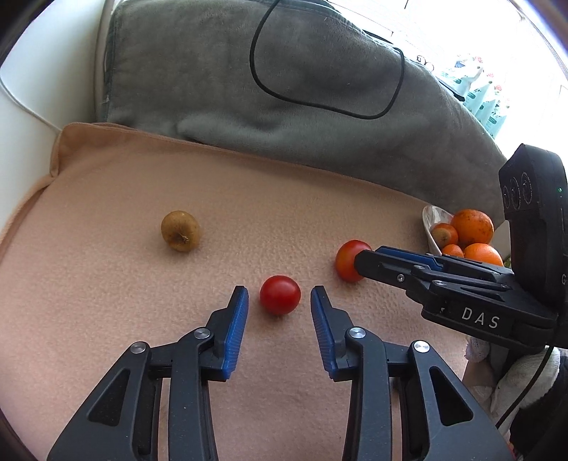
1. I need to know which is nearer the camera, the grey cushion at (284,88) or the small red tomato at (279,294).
the small red tomato
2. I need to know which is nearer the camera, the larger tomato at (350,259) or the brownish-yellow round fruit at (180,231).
the brownish-yellow round fruit
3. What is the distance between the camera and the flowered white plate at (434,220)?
about 25.7cm
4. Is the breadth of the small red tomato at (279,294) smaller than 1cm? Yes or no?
no
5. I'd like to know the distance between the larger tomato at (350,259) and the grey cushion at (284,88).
about 17.1cm
